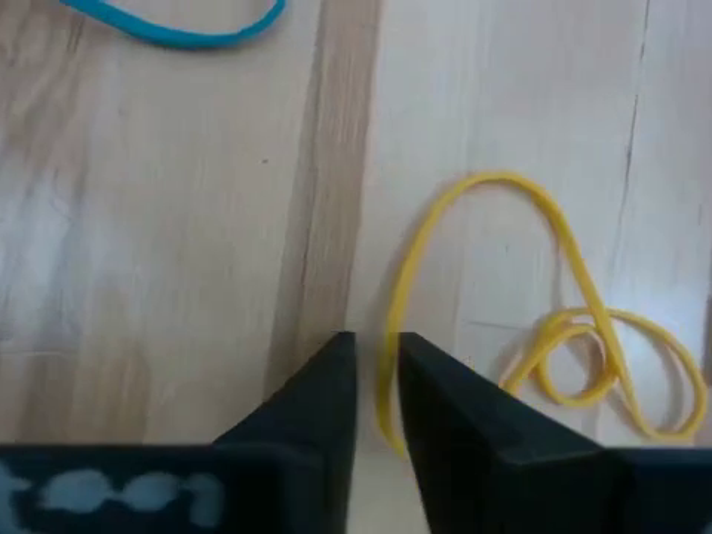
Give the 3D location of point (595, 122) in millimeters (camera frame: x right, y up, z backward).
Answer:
(63, 38, -129)

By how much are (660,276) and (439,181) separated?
6.9 centimetres

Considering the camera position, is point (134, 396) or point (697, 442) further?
point (697, 442)

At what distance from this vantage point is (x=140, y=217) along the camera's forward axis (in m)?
0.096

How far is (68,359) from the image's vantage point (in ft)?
0.299

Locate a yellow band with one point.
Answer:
(582, 330)

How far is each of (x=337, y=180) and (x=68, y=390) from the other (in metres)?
0.070

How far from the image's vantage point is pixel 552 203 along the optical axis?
0.402 ft

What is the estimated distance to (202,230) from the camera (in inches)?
3.93

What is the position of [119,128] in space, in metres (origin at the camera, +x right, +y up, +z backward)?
(-0.048, 0.028, -0.096)

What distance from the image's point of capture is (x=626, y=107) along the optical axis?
13.2 centimetres

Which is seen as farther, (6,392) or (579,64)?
(579,64)

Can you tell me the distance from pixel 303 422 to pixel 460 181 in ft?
0.243

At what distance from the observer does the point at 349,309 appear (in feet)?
0.354

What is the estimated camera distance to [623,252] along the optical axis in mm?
130

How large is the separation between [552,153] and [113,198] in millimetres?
105

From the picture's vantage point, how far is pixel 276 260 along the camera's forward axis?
0.104 metres
